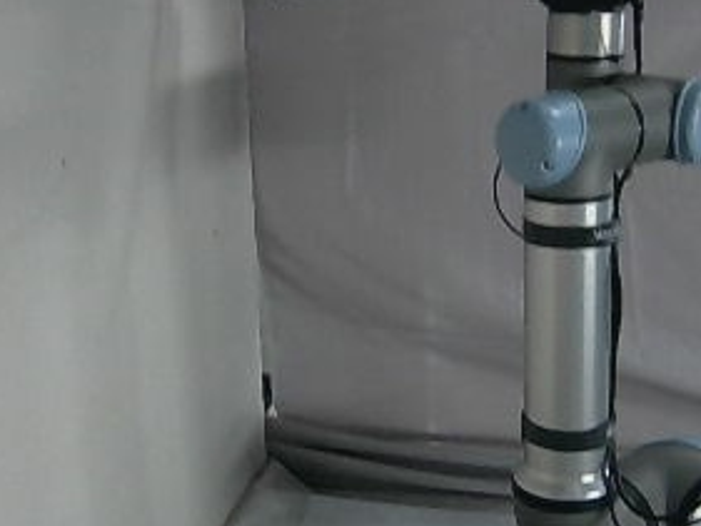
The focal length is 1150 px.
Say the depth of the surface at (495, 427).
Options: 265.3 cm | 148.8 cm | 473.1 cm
148.8 cm

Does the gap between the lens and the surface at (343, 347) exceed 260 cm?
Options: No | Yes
No

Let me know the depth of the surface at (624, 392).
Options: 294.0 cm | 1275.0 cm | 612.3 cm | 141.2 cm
141.2 cm

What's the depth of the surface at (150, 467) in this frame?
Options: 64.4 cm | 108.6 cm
108.6 cm

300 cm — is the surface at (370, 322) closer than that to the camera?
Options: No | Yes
Yes

